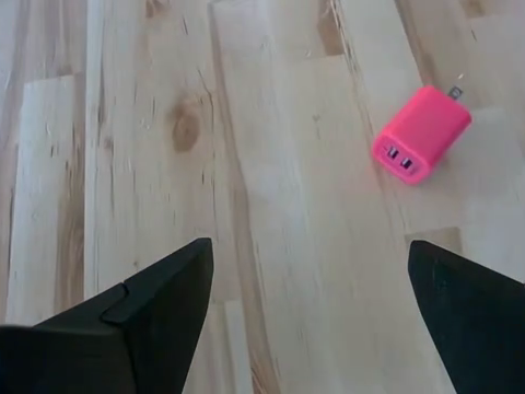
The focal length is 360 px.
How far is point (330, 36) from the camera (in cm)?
24.1
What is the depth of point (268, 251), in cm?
19.9
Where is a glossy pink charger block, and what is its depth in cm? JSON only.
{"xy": [421, 135], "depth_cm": 18.1}
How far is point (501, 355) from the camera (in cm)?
6.9
